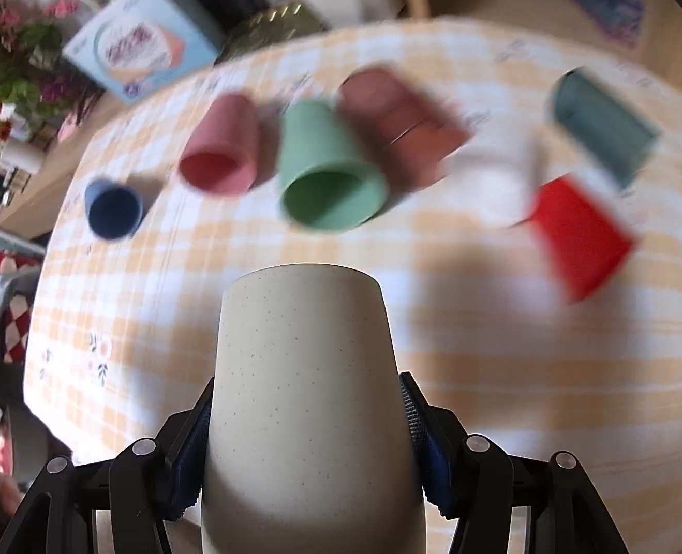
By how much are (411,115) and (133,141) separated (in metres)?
0.455

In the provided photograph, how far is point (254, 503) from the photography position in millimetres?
61

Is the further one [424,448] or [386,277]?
[386,277]

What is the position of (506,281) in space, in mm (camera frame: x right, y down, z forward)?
(119, 1, 208)

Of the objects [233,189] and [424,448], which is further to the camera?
[233,189]

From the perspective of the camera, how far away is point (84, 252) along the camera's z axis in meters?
0.363

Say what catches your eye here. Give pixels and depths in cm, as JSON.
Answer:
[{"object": "cream speckled cup", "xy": [308, 412], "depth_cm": 7.3}]

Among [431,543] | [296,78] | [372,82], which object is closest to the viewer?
[431,543]

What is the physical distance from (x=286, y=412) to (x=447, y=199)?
0.214 meters

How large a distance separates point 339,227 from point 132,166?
1.172ft

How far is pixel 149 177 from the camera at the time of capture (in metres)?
0.358

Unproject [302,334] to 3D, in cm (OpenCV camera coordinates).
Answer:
(-1.0, 1.5, 8.5)

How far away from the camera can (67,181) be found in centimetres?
63.3

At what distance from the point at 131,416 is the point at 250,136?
0.999ft

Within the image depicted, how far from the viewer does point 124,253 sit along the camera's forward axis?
32.7 centimetres

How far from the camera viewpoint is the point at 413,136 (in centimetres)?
20.6

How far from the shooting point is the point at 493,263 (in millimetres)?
215

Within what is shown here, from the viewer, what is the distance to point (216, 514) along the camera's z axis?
0.062 metres
